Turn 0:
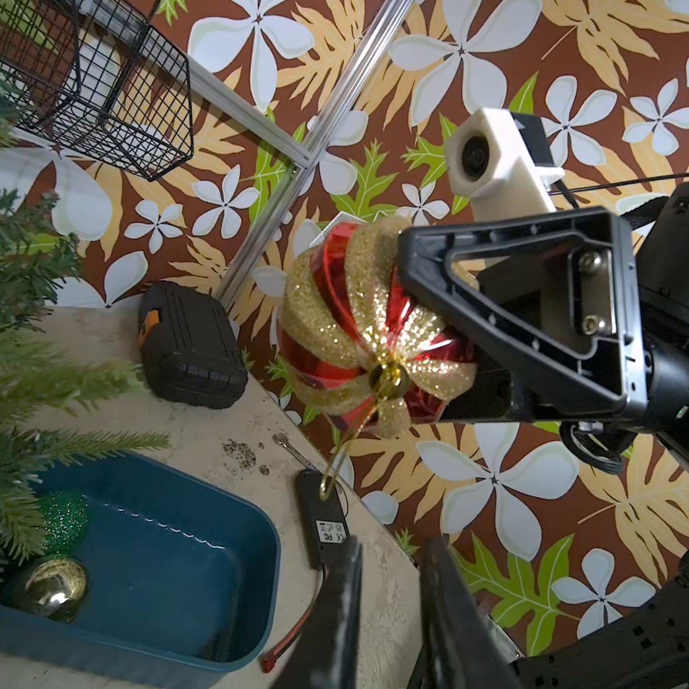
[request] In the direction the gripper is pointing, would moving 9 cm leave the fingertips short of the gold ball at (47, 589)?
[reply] Yep
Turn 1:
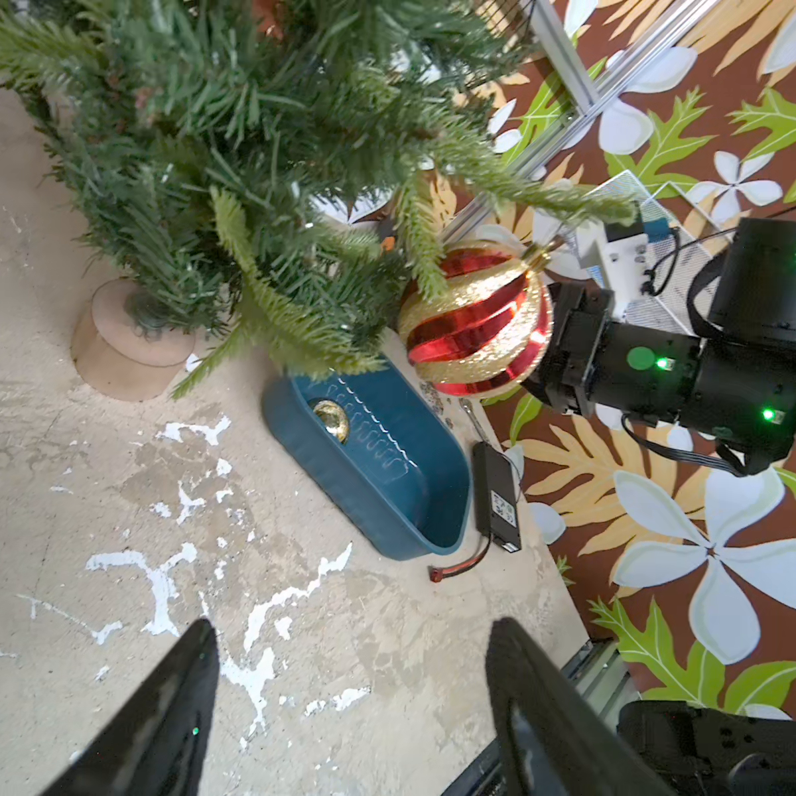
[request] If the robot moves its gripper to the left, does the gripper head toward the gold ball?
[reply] Yep
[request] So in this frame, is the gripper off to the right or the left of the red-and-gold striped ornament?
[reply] Left
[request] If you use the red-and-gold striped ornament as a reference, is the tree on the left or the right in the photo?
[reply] Left
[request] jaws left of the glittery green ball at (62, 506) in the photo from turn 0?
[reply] Nope
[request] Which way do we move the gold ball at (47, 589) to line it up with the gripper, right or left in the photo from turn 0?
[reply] Right
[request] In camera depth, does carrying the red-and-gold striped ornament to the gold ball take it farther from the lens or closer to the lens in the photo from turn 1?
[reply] Farther
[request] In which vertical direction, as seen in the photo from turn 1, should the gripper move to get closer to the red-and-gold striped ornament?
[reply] Up
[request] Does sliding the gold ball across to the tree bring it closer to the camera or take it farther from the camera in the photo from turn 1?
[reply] Closer
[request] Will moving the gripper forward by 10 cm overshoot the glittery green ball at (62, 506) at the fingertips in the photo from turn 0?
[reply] Nope
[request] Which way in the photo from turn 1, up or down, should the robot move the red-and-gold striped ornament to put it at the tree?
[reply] Up
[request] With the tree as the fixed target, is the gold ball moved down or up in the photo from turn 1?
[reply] Up
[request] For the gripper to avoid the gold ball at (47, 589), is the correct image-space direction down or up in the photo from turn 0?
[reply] Up
